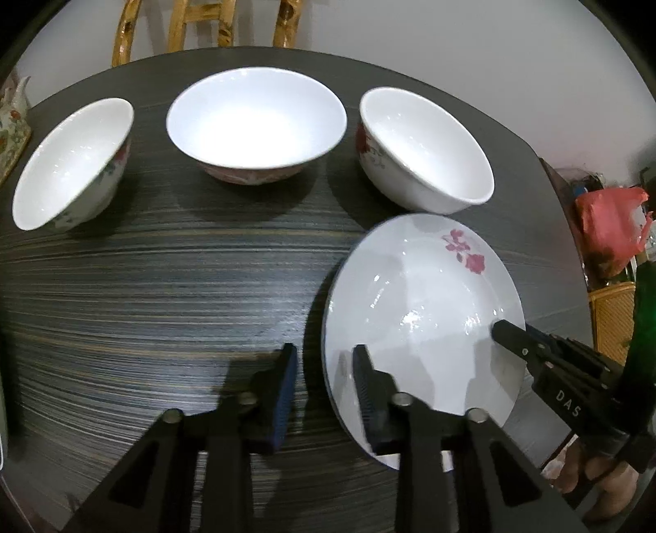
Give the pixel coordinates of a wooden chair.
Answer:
[177, 28]

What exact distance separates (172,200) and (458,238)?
210 mm

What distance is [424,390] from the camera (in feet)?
0.482

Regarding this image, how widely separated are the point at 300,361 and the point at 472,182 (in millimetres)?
185

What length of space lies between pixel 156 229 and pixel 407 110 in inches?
8.33

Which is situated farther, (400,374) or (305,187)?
(305,187)

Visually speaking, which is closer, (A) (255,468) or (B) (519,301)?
(A) (255,468)

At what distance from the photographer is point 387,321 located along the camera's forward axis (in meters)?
0.150

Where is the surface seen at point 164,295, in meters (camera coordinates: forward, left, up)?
(0.130, 0.096, -0.009)

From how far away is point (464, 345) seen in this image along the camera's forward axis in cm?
16.4

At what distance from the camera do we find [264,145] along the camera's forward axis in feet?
0.532

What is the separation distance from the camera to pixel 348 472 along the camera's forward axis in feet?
0.421

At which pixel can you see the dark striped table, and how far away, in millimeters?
(163, 287), 131 millimeters

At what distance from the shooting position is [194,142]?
0.128 metres

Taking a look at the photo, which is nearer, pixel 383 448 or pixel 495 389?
pixel 383 448

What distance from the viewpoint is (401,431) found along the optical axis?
64 mm

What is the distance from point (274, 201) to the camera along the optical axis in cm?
16.6

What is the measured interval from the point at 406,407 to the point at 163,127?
26.3 centimetres

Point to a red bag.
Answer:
(611, 226)

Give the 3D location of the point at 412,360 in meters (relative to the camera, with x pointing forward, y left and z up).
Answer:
(0.151, -0.057, -0.051)
